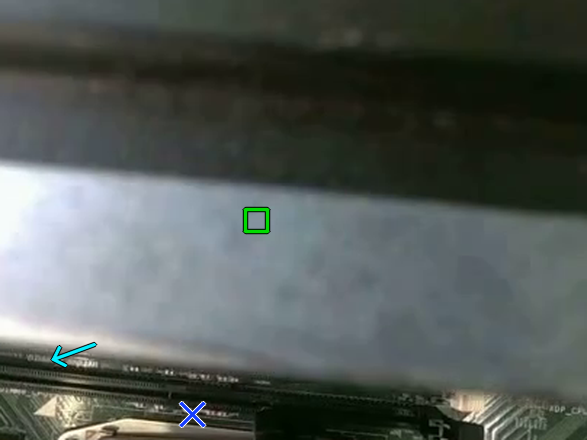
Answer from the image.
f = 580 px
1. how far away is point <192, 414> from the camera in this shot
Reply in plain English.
The depth is 16.5 centimetres.
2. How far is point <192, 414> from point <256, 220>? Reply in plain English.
approx 12.8 centimetres
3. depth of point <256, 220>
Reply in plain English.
5.3 centimetres.
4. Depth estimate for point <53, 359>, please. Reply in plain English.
About 16.4 centimetres.
